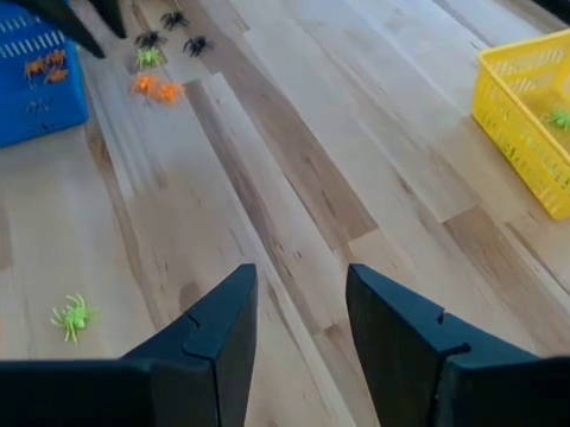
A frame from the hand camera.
Counting pixel columns from the left edge, does the light green spider trinket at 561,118 come after the middle column?
A. no
B. yes
Answer:
B
Rotating the image by a half turn, which half holds the light green spider trinket, right or left?
A. left
B. right
Answer:
A
Which way should a virtual pan shift the view, left or right, so that the yellow basket at 565,72 drifts toward the edge?
A. left
B. right
Answer:
A
